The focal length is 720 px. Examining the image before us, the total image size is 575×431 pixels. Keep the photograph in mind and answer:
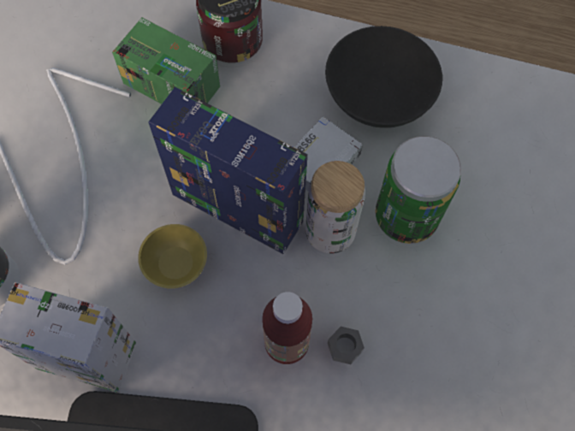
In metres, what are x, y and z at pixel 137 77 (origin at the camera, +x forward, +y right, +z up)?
(0.981, -0.204, 0.188)

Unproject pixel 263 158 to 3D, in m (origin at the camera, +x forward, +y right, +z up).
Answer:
(0.766, -0.025, 0.061)

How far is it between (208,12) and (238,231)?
0.960 ft

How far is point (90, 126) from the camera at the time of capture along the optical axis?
998 mm

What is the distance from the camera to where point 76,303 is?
73.6cm

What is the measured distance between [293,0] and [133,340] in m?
1.488

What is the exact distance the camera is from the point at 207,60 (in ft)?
3.125

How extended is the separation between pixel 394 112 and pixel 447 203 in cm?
22.2

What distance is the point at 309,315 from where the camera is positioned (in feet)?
2.529

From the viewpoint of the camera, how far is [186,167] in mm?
841

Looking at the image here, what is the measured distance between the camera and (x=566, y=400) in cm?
85.3

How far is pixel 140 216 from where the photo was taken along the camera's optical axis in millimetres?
945

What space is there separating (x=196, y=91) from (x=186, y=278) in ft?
0.822

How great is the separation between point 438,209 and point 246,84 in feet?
1.168

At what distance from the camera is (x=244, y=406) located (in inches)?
33.10

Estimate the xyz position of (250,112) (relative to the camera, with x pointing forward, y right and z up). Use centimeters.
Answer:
(100.9, -5.2, 14.5)

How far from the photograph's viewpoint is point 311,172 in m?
0.939

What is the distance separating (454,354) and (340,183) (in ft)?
0.861
